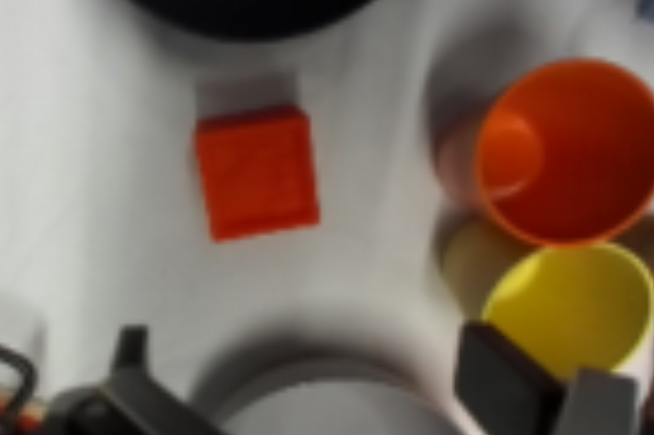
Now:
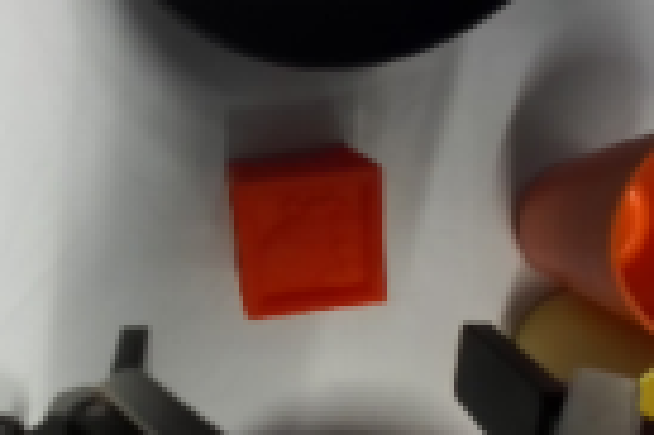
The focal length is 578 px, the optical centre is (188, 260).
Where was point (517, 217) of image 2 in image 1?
[437, 157]
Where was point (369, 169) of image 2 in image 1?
[300, 119]
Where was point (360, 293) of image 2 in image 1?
[299, 218]
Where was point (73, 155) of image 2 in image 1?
[74, 120]
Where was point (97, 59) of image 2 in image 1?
[89, 42]
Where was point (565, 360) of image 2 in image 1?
[468, 268]
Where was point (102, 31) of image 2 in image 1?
[92, 18]
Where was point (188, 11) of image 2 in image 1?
[152, 4]
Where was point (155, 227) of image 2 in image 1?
[142, 176]
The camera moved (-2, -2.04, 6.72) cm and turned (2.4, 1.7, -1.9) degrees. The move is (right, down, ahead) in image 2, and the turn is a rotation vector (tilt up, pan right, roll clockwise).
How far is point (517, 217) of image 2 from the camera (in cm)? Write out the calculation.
Match in image 1: (437, 157)
Lens distortion: small
Without the rotation = (437, 157) rotated by (-2.4, -1.7, 1.9) degrees = (418, 191)
Disparity in x = 418 - 517 = -99 px
Pixels from centre = 418 - 188 = 230 px
Depth = (focal length * move right - pixels from centre * move ahead) / disparity = (578 * (-2) - 230 * 6.72) / (-99) = (-1156 - 1545.6) / (-99) = -2701.6 / (-99) = 27.3 cm
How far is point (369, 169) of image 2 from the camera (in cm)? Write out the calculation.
Match in image 1: (300, 119)
Lens distortion: small
Without the rotation = (300, 119) rotated by (-2.4, -1.7, 1.9) degrees = (286, 149)
Disparity in x = 286 - 369 = -83 px
Pixels from centre = 286 - 188 = 98 px
Depth = (focal length * move right - pixels from centre * move ahead) / disparity = (578 * (-2) - 98 * 6.72) / (-83) = (-1156 - 658.56) / (-83) = -1814.56 / (-83) = 21.9 cm
